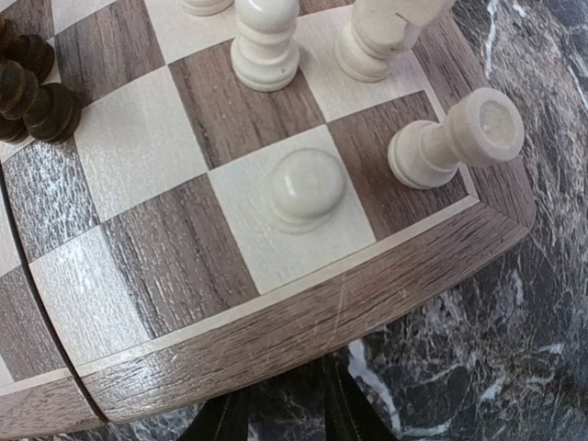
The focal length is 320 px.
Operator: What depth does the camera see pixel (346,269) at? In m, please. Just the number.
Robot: 0.073
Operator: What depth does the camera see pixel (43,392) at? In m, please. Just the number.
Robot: 0.067
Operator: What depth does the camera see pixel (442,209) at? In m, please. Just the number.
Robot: 0.075
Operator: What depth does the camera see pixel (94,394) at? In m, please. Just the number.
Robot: 0.069
